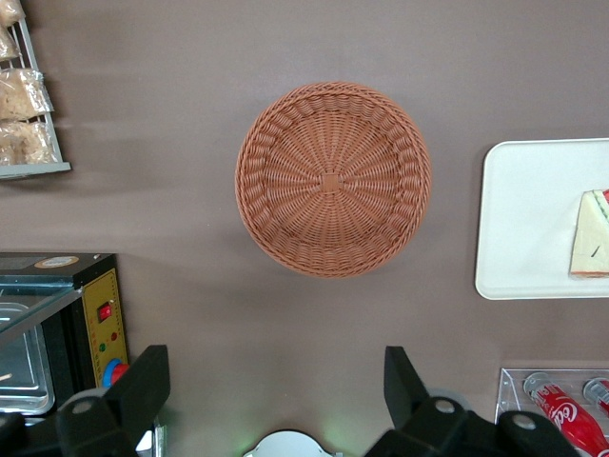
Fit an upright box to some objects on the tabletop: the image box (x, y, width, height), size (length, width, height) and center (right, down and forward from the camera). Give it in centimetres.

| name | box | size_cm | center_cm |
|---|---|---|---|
| round wicker basket | [236, 82, 195, 195] | [28.4, 28.3, 6.0] | [4.1, -7.0, 57.9] |

